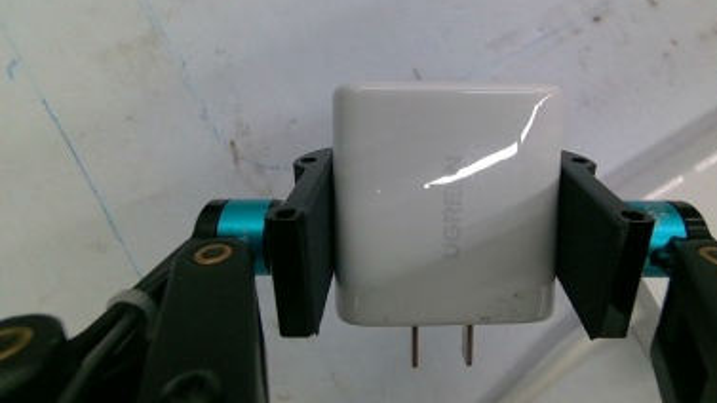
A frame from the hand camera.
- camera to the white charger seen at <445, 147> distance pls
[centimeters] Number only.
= 9.1
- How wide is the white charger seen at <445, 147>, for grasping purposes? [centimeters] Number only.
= 4.9
